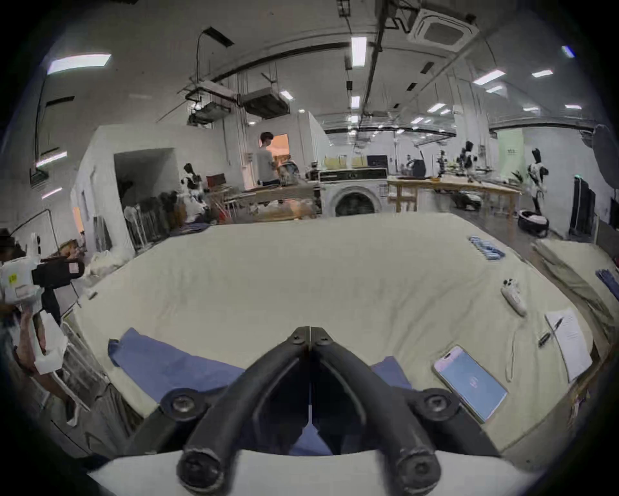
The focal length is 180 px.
Query: Would you say point (227, 280) sits under 40 centimeters away from the camera?
Result: no
Query: farther from camera: point (270, 94) or point (336, 304)?
Result: point (270, 94)
Query: Estimate depth: point (187, 358). I need it in centimeters.
Result: ~27.6 centimeters
Query: What depth would a depth sensor at the camera report for point (459, 320)? I need it in centimeters.
Result: ~28.2 centimeters
